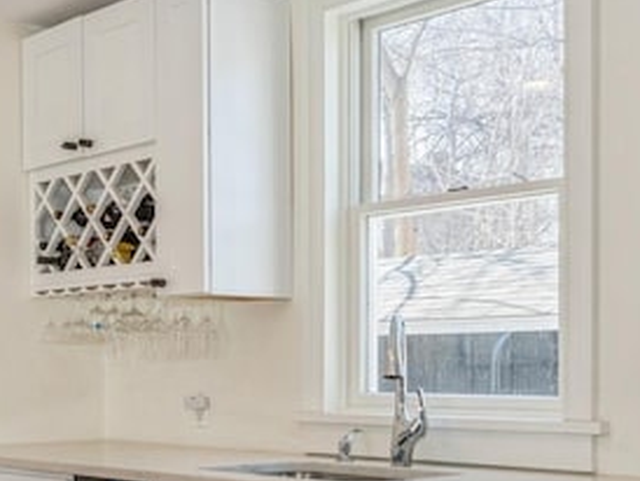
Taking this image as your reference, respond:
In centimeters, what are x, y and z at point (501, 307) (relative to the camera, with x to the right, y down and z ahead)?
(46, 17, 305)

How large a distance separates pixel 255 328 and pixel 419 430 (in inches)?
32.7

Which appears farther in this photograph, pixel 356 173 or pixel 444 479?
pixel 356 173

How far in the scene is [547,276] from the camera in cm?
296

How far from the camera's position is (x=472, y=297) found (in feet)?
10.2

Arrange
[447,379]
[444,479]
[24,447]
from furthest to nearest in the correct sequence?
[24,447], [447,379], [444,479]

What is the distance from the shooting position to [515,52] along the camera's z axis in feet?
10.1

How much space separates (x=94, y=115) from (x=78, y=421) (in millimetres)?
1097

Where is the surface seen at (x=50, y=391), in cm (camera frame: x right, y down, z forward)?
(-92, 52, 408)

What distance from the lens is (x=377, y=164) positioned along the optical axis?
3.40 meters

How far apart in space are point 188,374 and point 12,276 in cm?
70

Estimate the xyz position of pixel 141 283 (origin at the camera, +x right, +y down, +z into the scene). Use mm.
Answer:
(-515, 127, 3463)

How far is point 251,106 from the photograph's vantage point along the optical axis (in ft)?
11.3

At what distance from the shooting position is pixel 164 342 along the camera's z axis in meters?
3.95

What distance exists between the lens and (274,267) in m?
3.45

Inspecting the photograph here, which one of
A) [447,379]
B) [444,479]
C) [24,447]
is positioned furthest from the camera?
[24,447]

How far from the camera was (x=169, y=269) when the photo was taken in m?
3.37

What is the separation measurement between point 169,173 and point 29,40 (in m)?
0.96

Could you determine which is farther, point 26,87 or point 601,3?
point 26,87

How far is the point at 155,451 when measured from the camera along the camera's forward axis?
3603 mm

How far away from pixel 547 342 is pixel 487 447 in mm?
300

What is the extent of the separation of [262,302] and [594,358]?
1.20 m

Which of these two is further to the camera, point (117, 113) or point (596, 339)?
point (117, 113)
